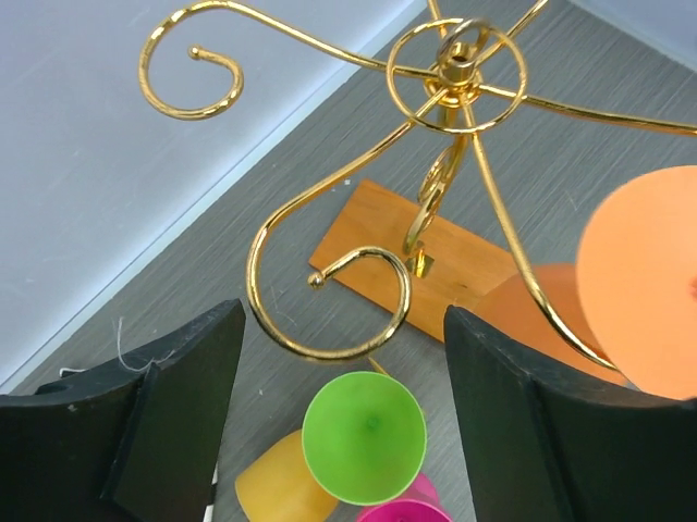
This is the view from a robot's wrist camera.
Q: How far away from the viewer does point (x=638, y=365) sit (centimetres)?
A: Its depth is about 11.6 centimetres.
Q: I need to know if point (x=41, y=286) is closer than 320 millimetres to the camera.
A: nope
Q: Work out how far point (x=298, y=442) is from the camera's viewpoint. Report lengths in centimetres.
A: Close to 38.0 centimetres.
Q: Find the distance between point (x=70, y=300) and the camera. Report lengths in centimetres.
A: Roughly 49.4 centimetres.
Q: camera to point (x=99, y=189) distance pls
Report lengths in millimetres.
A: Close to 425 millimetres.
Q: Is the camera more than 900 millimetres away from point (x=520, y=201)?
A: nope
